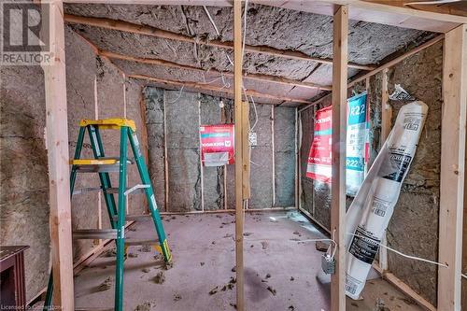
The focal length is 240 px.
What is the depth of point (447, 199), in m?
1.554
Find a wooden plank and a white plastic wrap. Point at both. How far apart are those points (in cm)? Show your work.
Wooden plank: pixel (188, 38), depth ≈ 195.2 cm
White plastic wrap: pixel (379, 196), depth ≈ 184.7 cm
Difference in the image plane ≈ 195.0 cm
Depth difference = 195.2 - 184.7 = 10.5 cm
Distance = sqrt(difference in the image plane^2 + depth difference^2) = sqrt(195.0^2 + 10.5^2) = 195.3 cm
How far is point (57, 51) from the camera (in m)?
1.279
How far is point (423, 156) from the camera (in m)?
1.733
